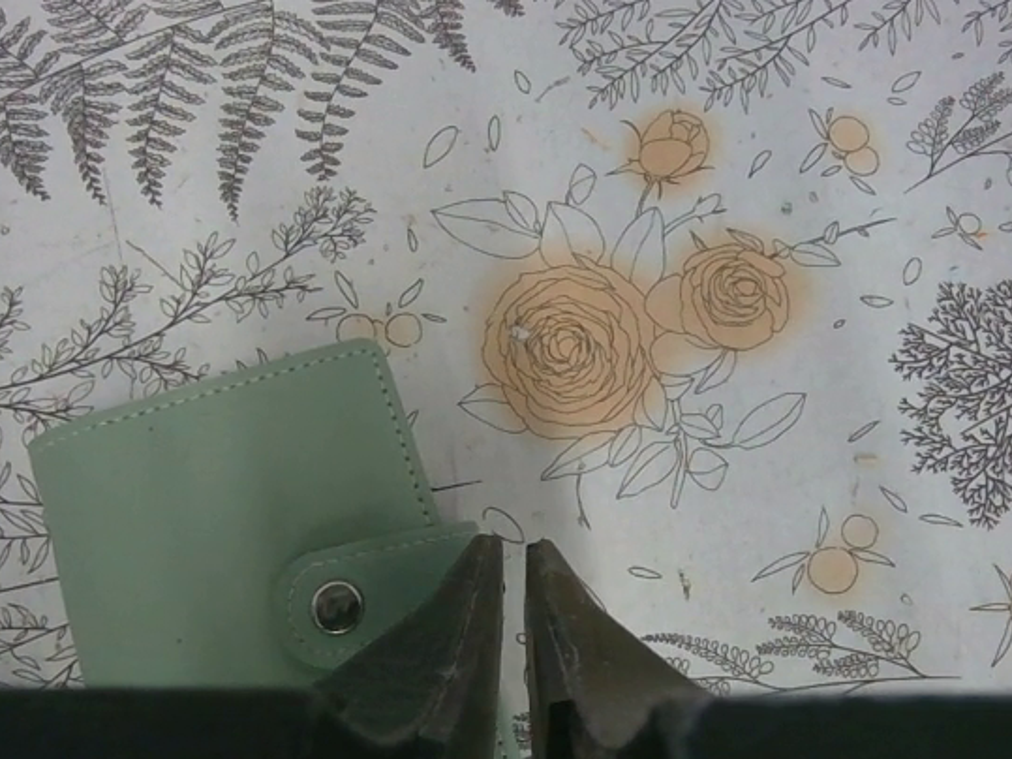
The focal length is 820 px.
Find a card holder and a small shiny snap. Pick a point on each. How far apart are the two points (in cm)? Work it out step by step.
Card holder: at (235, 493), depth ≈ 15.9 cm
Small shiny snap: at (340, 602), depth ≈ 15.2 cm
Difference in the image plane ≈ 3.0 cm
Depth difference = 15.9 - 15.2 = 0.7 cm
Straight-line distance = √(difference in the image plane² + depth difference²) = √(3.0² + 0.7²) = 3.1 cm
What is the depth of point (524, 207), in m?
0.191
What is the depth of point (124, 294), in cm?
18.2
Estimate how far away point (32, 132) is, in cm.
18.7
